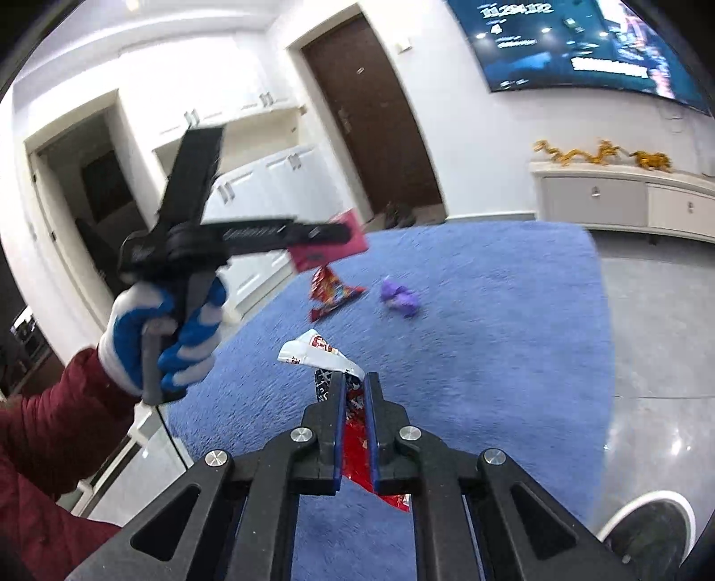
Query: distance camera pixel (546,381)
I need it in inches. Leave out the unit.
Result: 7.6
Query: Find the distance between pixel (145,375) and the camera. I need it in inches. Leave out the unit.
Result: 6.3
Query: 5 inches: is pixel (518,442) farther than that from the camera? Reply YES or NO.
Result: YES
Query: Pixel (168,152) — depth? I need it in inches. Leave out the unit.
Result: 51.5
Query: between pixel (254,434) and pixel (422,503) which is further from camera
Result: pixel (254,434)
Query: From this vantage point, how far off is pixel (529,281)? I need it in inches. Leave out the unit.
Result: 12.0
Query: From pixel (529,281), how far is pixel (546,381)? I need it in inches. Leave out the unit.
Result: 6.4
